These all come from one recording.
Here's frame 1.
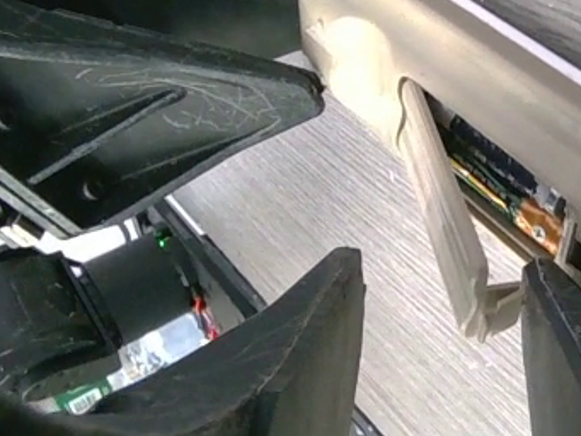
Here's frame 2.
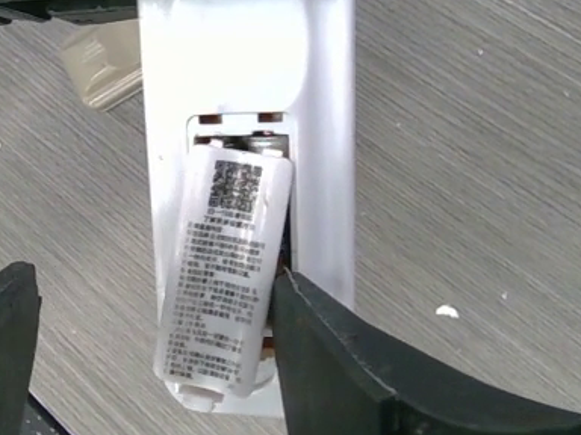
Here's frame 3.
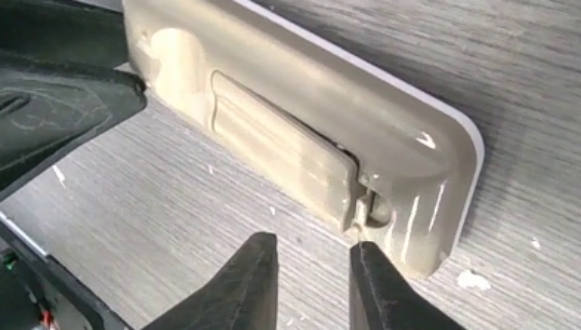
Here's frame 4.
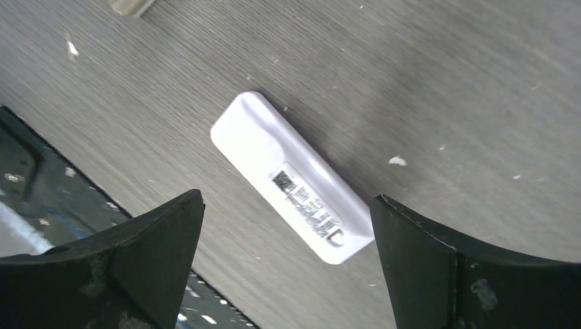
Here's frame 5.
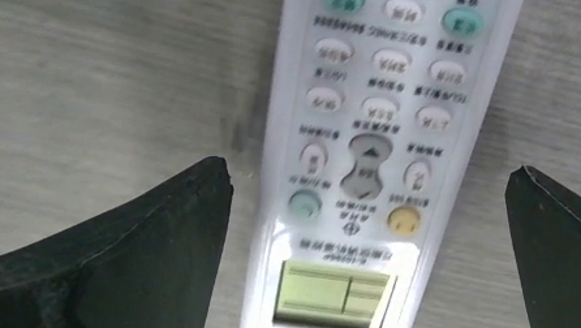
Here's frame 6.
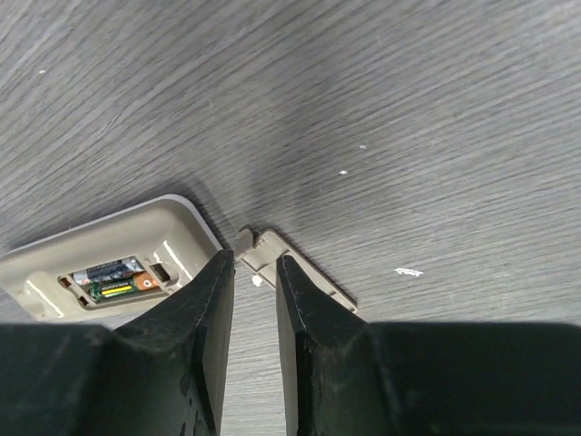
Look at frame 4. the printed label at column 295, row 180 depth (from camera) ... 196 mm.
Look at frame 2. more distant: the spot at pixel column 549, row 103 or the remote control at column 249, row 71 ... The spot at pixel column 549, row 103.
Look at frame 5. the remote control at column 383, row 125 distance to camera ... 126 mm.
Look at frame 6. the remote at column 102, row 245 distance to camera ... 160 mm.
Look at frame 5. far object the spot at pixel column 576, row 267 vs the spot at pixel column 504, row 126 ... The spot at pixel column 504, row 126.
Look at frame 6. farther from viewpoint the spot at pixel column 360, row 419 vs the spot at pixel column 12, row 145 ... The spot at pixel column 12, row 145.
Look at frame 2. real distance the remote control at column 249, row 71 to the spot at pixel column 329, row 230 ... 40 mm.
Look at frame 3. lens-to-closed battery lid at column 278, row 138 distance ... 176 mm.
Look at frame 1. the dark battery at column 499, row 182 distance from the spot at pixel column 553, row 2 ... 39 mm.
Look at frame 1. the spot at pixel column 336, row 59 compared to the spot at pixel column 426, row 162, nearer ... The spot at pixel column 426, row 162.
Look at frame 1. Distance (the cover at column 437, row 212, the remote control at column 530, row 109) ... 32 mm.
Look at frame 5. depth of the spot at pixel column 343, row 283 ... 155 mm.
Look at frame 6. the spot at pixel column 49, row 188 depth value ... 173 mm.
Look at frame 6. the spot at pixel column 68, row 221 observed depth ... 183 mm.
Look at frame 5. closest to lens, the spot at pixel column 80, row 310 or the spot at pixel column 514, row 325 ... The spot at pixel column 80, row 310.
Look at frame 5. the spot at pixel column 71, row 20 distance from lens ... 145 mm.
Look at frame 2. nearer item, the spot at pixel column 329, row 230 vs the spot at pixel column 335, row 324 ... The spot at pixel column 335, row 324.
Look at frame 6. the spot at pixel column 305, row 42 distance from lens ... 116 mm.
